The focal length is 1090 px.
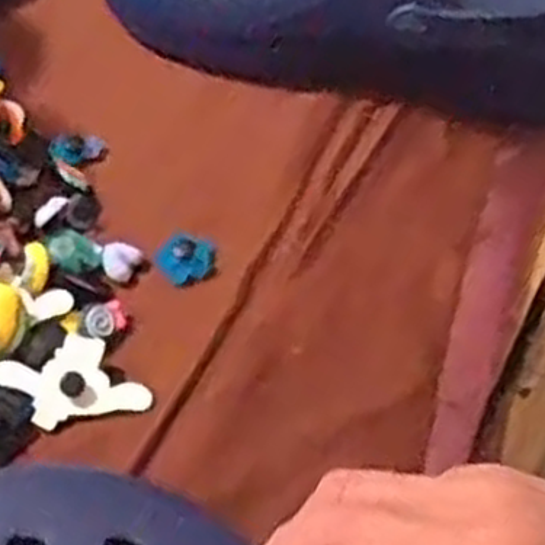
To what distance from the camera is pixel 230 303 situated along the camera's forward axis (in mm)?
487

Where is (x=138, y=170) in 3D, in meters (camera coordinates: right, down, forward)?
(-0.066, -0.050, 0.534)

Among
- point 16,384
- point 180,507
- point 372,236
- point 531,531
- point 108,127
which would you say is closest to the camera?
point 531,531

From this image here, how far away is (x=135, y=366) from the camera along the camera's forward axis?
18.10 inches

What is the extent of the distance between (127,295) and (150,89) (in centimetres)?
14.0

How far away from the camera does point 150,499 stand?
38.0cm

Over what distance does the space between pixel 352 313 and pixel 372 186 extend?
7.2 centimetres

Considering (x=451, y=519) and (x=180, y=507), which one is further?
(x=180, y=507)

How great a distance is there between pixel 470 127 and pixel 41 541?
0.967 ft

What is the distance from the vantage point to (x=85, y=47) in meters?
0.590

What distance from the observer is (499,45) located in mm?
516

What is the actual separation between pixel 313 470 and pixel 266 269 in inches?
3.98

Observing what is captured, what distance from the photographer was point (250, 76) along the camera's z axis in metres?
0.566

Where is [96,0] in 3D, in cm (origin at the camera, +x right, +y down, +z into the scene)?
(-10.0, -15.6, 61.1)

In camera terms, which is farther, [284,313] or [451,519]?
[284,313]

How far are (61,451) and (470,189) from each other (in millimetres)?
222

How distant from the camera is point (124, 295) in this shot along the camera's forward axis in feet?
1.579

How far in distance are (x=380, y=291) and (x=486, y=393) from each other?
66 millimetres

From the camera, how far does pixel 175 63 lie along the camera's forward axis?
57.6 cm

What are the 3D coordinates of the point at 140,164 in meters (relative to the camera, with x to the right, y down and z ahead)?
(-0.066, -0.053, 0.535)

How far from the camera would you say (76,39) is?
594mm

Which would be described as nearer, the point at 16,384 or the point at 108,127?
the point at 16,384

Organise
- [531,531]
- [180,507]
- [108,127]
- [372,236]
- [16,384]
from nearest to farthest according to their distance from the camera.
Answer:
[531,531]
[180,507]
[16,384]
[372,236]
[108,127]
